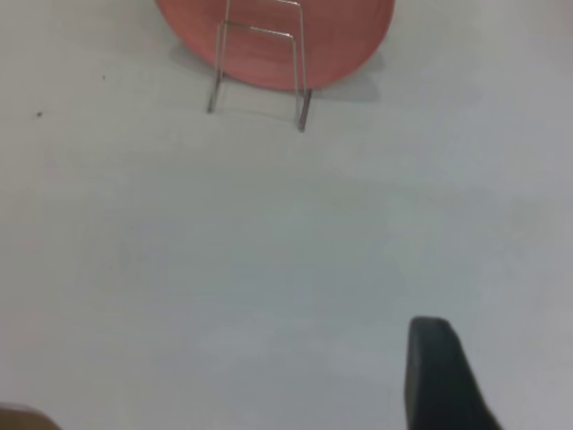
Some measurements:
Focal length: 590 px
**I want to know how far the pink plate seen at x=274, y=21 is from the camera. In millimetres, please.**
534 mm

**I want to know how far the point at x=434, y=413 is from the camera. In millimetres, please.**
89 mm

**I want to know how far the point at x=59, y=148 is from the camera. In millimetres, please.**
510 mm

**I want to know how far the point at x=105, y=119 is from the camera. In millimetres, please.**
528 mm

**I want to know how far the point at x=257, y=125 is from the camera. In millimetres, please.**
534 mm

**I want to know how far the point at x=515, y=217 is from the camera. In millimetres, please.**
502 mm

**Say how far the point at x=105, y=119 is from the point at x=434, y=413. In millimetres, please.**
488 mm

